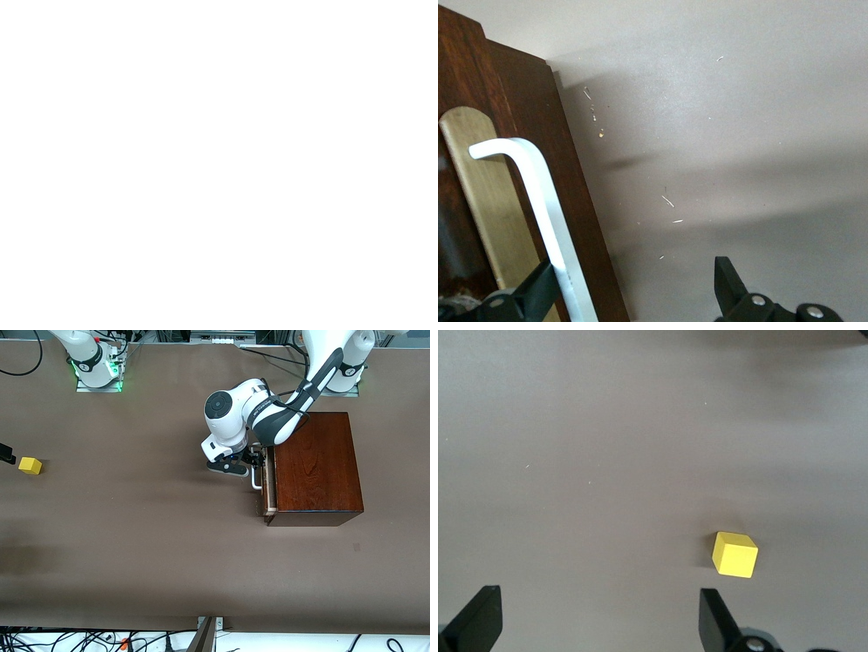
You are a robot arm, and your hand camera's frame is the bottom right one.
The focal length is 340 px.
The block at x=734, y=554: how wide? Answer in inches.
2.5 inches

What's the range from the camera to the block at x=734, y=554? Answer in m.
0.491 metres

